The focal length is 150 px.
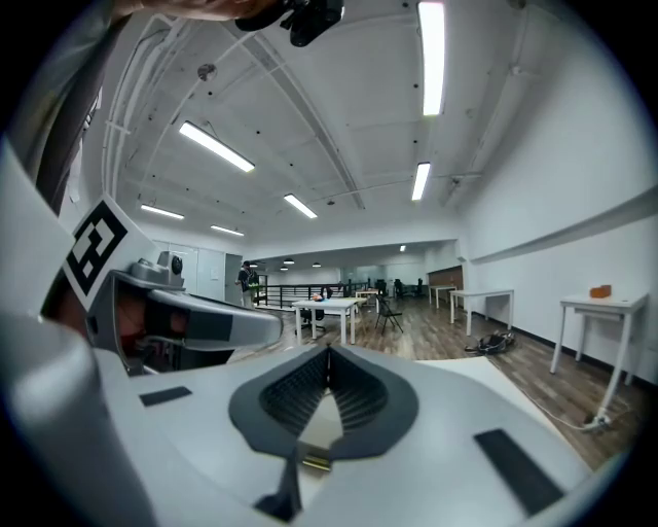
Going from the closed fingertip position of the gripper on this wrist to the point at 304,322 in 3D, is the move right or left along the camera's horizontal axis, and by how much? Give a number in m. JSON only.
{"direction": "left", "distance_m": 0.557}

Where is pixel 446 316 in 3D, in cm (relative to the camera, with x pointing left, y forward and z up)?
(-302.9, 340.8, -127.5)

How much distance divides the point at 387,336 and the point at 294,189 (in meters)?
4.049

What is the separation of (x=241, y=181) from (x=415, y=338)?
506.7cm

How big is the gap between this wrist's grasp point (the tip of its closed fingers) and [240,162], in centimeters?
264.9

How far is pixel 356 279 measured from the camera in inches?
227.50

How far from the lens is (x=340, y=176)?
3149 millimetres

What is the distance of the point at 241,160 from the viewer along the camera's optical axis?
177.3cm

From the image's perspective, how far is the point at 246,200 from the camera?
13.254ft

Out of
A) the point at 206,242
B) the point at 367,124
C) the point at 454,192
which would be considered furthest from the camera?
the point at 206,242

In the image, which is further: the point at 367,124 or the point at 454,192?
the point at 454,192

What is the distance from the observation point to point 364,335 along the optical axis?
280.2 centimetres

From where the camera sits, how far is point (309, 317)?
294.5 cm

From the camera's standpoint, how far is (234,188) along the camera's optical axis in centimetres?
347.1

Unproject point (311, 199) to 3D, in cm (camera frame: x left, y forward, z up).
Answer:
(56.3, 425.9, 197.7)

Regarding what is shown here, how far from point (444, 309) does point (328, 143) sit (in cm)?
538.8

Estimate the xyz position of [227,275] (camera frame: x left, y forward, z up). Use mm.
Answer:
(3917, 5302, -295)

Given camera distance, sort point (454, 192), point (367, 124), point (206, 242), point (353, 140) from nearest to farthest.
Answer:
1. point (367, 124)
2. point (353, 140)
3. point (454, 192)
4. point (206, 242)

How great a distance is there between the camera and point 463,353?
154.8 centimetres

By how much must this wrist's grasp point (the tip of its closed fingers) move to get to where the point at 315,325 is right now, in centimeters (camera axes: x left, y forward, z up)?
(26.9, 257.9, -99.1)

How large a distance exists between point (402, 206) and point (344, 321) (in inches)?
149.87

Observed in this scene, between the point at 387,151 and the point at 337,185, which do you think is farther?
the point at 337,185

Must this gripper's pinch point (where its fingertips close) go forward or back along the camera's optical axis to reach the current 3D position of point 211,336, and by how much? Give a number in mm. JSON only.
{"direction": "back", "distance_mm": 24}

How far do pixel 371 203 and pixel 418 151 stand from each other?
82.37 inches

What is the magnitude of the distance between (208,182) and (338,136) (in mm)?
3331

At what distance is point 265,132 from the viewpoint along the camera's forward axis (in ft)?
6.709
